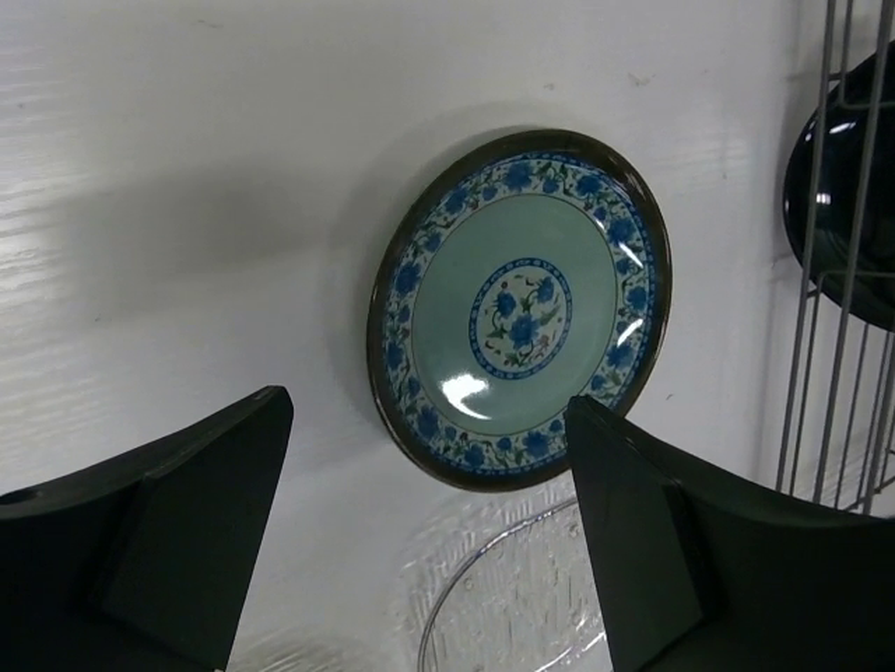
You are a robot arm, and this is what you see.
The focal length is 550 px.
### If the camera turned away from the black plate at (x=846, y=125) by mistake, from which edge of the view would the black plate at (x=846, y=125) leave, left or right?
Right.

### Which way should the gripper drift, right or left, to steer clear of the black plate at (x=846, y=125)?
Left.

